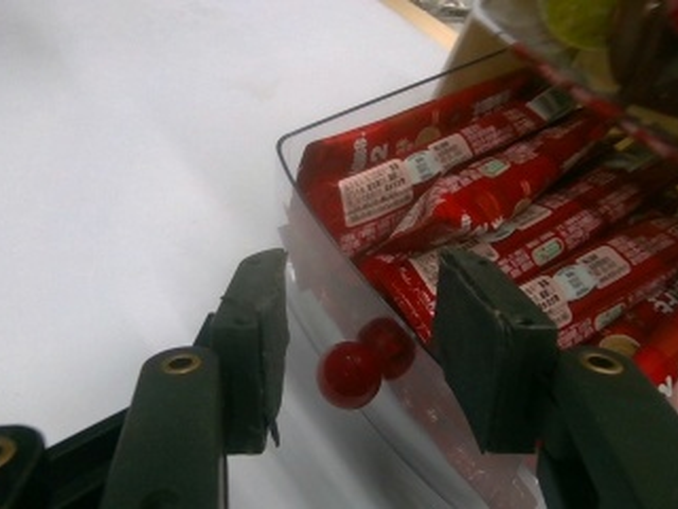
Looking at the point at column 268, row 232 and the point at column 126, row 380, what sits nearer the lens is the point at column 126, row 380.
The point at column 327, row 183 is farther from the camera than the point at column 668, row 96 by 3.3 centimetres.
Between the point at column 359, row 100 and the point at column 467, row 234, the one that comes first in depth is the point at column 467, row 234.
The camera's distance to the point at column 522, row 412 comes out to 7.4 centimetres.
